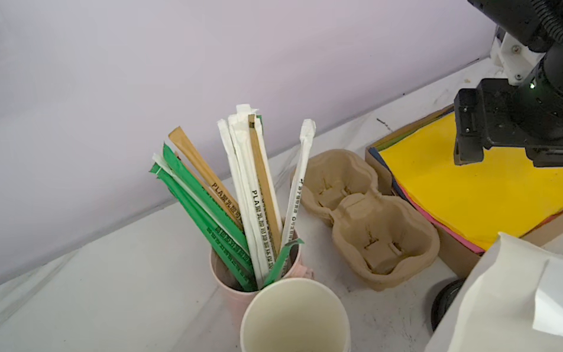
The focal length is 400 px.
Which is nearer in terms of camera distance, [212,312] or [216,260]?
[216,260]

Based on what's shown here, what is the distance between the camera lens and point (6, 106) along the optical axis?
47.2 centimetres

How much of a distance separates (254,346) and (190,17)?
385 millimetres

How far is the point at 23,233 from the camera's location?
0.573 m

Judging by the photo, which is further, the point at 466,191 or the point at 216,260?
the point at 466,191

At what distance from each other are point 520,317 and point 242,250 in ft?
0.889

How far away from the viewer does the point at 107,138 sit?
55.2 cm

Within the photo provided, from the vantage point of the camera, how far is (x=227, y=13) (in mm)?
533

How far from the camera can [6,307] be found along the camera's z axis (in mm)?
530

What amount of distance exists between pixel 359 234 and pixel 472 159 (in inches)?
6.37

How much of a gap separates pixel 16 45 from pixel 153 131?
0.634 feet

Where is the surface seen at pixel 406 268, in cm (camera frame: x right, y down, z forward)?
(13.2, 9.2, 43.2)

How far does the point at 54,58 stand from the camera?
46.7 cm

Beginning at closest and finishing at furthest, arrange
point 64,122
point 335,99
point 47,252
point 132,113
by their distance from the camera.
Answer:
point 64,122 < point 132,113 < point 47,252 < point 335,99

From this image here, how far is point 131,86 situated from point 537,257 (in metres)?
0.489

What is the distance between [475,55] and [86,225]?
777mm

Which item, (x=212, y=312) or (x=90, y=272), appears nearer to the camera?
(x=212, y=312)

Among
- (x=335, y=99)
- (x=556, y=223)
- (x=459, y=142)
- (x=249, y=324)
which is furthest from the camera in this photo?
(x=335, y=99)

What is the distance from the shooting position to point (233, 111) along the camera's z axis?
24.52 inches

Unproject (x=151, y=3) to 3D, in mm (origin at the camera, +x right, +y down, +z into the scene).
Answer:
(-161, -200, 483)

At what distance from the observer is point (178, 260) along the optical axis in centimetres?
54.8

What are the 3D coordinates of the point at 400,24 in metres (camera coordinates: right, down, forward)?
(0.201, -0.242, 0.680)

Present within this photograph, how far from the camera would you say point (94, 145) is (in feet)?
1.804
